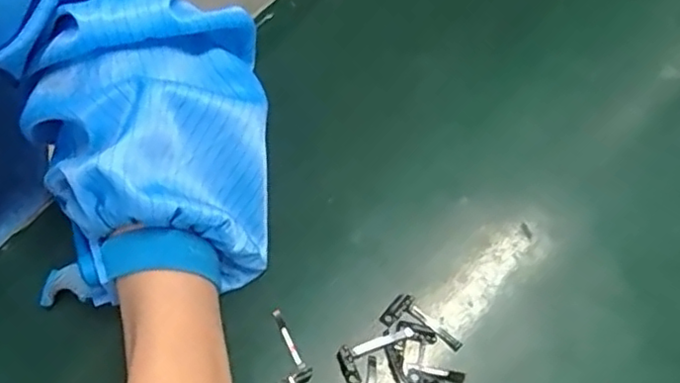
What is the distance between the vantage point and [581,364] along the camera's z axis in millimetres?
301

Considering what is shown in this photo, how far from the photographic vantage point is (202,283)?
264mm

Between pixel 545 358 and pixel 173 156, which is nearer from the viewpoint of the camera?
pixel 173 156

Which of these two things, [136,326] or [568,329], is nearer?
[136,326]

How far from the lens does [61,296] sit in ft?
0.974

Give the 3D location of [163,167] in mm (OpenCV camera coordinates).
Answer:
(-74, -10, 259)

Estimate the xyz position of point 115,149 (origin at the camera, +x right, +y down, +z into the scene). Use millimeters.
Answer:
(-88, -16, 241)

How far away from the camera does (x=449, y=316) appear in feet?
1.008

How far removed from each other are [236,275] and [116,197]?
83 millimetres

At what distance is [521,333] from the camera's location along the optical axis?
0.305 metres

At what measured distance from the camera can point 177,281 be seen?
25.4 cm

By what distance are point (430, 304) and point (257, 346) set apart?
8.5 cm

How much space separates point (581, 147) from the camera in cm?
38.9

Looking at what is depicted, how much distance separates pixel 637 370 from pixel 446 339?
8.6 cm

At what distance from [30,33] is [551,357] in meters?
0.280

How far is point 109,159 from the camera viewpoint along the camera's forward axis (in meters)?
0.239

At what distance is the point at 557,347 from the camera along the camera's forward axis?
11.92 inches

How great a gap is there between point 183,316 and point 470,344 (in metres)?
0.135

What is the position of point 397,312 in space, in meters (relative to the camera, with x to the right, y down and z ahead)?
(0.027, 0.058, 0.305)

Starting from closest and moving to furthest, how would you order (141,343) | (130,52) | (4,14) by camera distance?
(141,343)
(4,14)
(130,52)

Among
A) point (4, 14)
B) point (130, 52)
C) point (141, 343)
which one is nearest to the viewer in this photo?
point (141, 343)

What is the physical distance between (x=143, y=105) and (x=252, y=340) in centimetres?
12.2

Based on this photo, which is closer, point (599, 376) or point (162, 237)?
point (162, 237)
